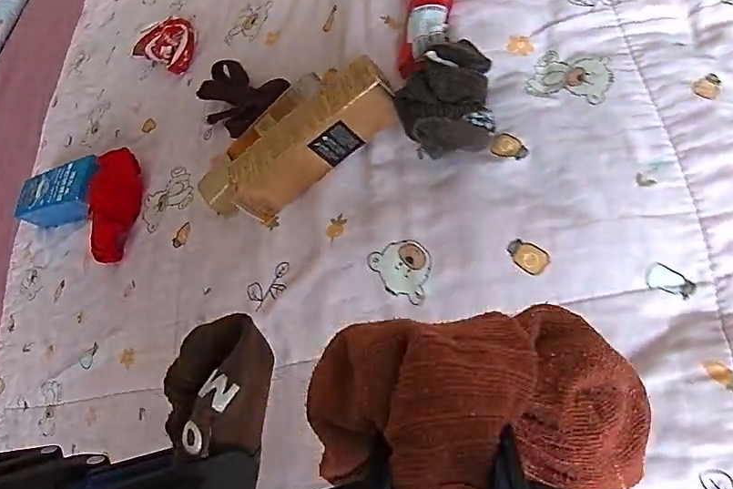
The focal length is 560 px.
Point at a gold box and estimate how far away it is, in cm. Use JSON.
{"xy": [297, 140], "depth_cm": 33.1}
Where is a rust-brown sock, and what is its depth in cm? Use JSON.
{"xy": [489, 404], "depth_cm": 11.1}
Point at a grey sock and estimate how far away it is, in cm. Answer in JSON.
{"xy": [447, 98], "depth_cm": 29.6}
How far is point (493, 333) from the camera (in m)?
0.120
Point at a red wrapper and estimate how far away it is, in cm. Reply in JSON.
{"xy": [166, 44], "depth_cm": 47.9}
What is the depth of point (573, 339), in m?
0.127
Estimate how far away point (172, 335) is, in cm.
37.9
